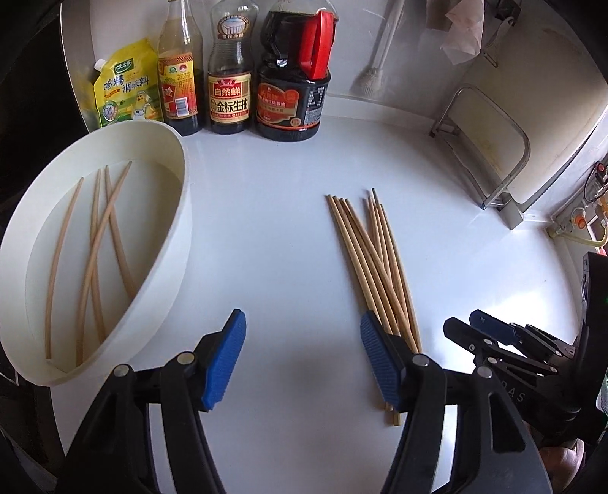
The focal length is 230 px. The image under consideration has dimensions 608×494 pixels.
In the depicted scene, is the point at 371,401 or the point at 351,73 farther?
the point at 351,73

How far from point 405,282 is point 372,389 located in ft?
0.372

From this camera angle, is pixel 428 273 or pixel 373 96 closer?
pixel 428 273

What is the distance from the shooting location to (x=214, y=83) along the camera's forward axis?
0.227 meters

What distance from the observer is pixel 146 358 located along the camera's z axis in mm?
155

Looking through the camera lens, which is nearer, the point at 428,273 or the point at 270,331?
the point at 270,331

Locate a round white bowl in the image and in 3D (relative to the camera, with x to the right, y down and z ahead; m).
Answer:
(178, 243), at (-0.085, -0.008, 0.142)

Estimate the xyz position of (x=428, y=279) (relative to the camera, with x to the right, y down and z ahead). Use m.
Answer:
(0.143, 0.028, 0.239)

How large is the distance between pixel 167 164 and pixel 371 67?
35.9 centimetres

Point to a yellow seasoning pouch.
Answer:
(125, 87)

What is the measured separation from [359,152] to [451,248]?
195 mm

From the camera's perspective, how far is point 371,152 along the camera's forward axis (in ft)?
1.091

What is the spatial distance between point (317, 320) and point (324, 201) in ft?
0.449

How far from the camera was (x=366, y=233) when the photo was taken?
9.43 inches

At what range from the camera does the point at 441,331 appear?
0.210 metres

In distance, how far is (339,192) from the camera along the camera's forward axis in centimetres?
27.6

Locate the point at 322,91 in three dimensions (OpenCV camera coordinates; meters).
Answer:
(0.025, -0.217, 0.252)

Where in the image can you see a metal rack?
(490, 151)

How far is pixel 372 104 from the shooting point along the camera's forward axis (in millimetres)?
358

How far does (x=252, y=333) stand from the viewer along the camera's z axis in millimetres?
185
